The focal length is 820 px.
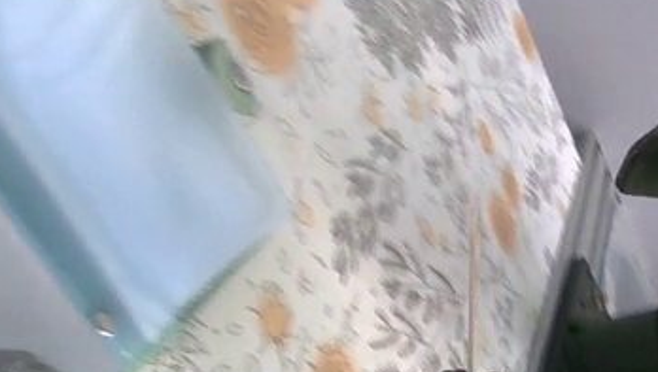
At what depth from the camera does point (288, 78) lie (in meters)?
0.332

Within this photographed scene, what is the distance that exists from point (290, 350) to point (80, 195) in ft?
0.317

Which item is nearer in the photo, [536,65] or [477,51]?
[477,51]

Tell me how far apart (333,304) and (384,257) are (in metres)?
0.050

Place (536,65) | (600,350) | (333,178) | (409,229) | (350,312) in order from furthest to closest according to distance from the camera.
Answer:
1. (536,65)
2. (600,350)
3. (409,229)
4. (333,178)
5. (350,312)

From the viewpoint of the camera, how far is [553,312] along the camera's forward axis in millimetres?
508

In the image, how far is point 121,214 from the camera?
0.218m

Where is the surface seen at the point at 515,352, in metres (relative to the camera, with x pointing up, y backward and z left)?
(-0.093, -0.440, -0.104)

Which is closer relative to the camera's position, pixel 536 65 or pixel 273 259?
pixel 273 259

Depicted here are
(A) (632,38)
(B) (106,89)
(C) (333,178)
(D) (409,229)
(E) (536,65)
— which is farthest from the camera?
(A) (632,38)

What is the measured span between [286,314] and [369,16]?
185 millimetres

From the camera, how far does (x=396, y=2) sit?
44.5 centimetres

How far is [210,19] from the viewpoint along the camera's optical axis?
301 mm

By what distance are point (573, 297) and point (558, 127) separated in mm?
182

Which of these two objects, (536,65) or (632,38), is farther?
(632,38)

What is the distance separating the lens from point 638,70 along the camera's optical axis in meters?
0.706

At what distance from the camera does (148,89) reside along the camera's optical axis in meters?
0.235

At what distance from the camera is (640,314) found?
1.559 feet

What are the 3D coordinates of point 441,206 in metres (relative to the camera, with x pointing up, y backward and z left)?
(-0.011, -0.416, -0.058)

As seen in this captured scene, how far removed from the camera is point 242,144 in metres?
0.262

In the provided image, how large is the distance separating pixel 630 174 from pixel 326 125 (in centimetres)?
16.8

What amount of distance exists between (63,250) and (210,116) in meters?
0.064

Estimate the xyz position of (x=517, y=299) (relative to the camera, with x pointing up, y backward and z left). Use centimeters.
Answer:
(-6.6, -46.7, -11.1)
